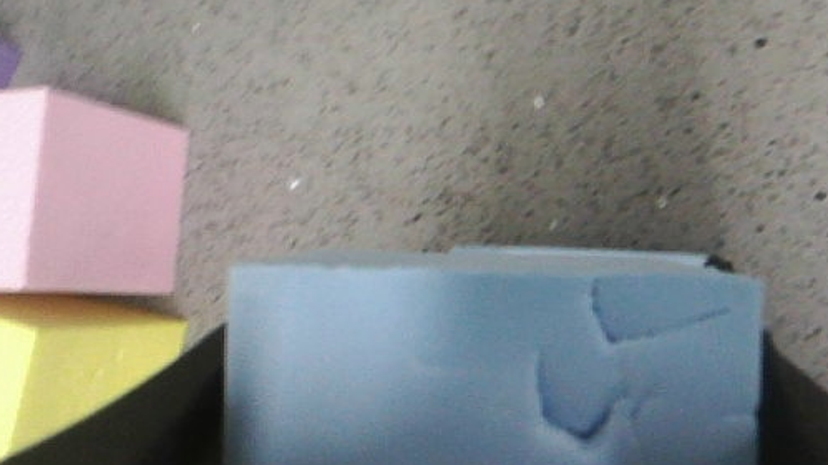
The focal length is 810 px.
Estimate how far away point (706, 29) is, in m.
0.24
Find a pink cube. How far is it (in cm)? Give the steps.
Position in the image: (78, 173)
Edges: (79, 291), (82, 98)
Apparent size = sqrt((82 - 79)^2 + (291 - 98)^2) = 193 px
True size: about 6.1 cm
Distance from the camera = focal length * true size / apparent size = 810 * 6.1 / 193 = 25.6 cm
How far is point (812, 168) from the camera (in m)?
0.23
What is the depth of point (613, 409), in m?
0.09
